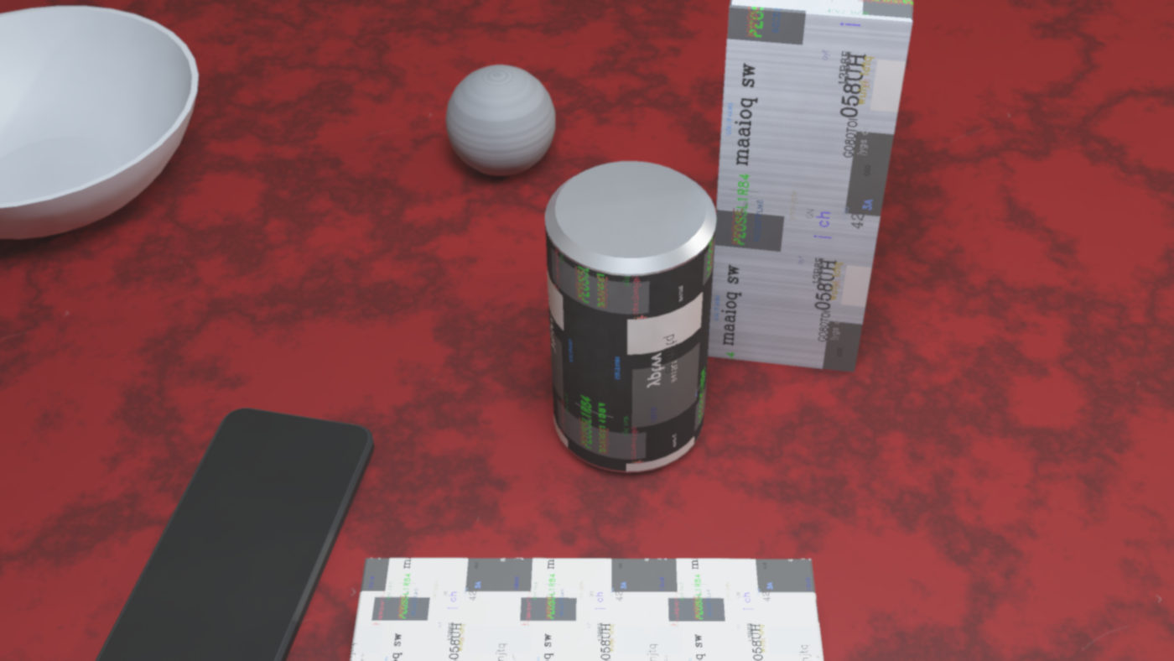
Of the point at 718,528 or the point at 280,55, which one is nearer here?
the point at 718,528

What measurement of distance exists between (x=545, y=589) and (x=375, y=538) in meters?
0.096

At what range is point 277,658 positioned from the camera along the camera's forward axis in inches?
21.74

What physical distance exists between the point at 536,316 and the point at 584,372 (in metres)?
0.114

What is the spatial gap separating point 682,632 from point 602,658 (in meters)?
0.031

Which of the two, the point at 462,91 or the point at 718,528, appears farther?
the point at 462,91

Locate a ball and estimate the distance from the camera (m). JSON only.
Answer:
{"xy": [500, 120], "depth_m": 0.729}

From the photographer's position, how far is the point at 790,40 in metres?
0.548

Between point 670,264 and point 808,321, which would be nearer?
point 670,264

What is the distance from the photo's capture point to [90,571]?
59.1 cm

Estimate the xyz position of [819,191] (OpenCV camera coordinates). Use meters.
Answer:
(0.095, -0.057, 0.595)

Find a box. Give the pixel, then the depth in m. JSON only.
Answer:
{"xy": [803, 174], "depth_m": 0.591}

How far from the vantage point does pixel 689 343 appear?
1.898 ft

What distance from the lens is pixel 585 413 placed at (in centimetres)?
60.2

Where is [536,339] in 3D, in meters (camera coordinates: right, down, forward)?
(-0.024, 0.004, 0.683)

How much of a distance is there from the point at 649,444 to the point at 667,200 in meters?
0.107

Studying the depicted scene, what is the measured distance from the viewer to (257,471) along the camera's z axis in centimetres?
61.7

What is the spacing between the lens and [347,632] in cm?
56.9

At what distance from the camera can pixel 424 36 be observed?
0.865 metres
